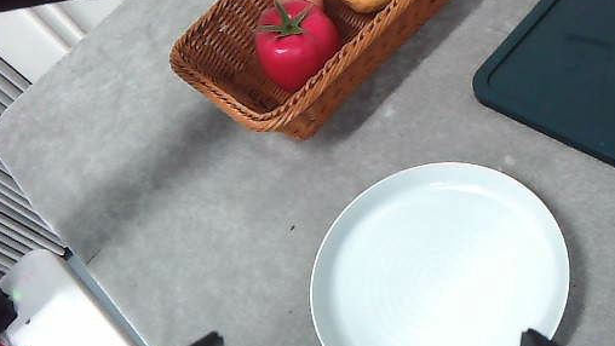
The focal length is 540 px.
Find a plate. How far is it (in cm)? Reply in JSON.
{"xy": [443, 261], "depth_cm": 40.1}
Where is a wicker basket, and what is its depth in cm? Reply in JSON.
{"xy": [212, 56], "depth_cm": 56.0}
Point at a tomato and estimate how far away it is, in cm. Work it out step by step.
Position in the image: (295, 38)
Edges: (264, 68), (321, 10)
Size in pixels = √((321 − 264)² + (68 − 10)²) = 81 px
True size ≈ 7.3 cm
Depth = focal length × true size / size in pixels = 540 × 7.3 / 81 = 48.7 cm
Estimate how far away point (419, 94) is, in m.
0.492
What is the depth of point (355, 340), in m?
0.391
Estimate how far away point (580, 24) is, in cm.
46.6
